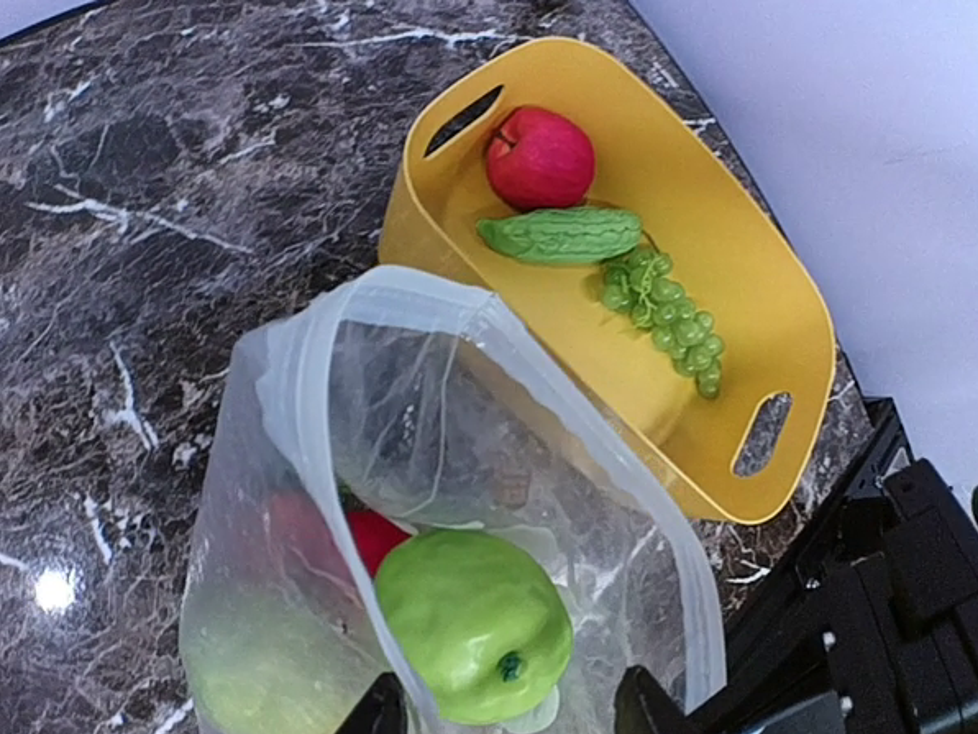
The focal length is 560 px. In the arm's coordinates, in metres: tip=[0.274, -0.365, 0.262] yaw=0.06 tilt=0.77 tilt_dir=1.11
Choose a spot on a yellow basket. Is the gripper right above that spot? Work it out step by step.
Yellow basket: pixel (739, 270)
Spot straight below the gripper: (387, 616)
Gap right in the image ≈ 0.280 m
Gap up in the image ≈ 0.215 m
Image right, in the arm's axes = (cos(yaw), sin(yaw)) = (cos(0.06), sin(0.06)) = (0.998, 0.060)
Image up, in the arm's axes = (-sin(yaw), cos(yaw)) = (-0.060, 0.998)
Move = gap right × image right + gap up × image up = 0.280 × (0.998, 0.060) + 0.215 × (-0.060, 0.998) = (0.267, 0.231) m
New position = tip + move = (0.274, -0.365) + (0.267, 0.231) = (0.541, -0.134) m
Length of the move = √(0.267² + 0.231²) = 0.353 m
Lined up (within 0.02 m)? 0.353 ≥ 0.02, so no
